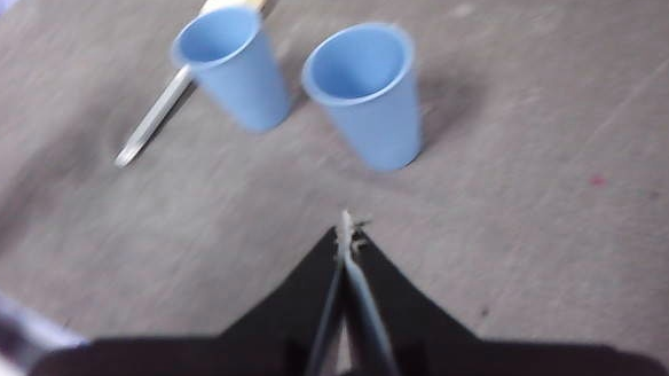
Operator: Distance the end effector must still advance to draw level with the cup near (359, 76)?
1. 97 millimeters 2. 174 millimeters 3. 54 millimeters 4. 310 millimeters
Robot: 4.
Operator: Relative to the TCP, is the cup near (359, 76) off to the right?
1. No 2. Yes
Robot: 2.
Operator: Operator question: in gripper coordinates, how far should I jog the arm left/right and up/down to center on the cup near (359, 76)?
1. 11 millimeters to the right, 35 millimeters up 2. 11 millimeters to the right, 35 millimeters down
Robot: 2.
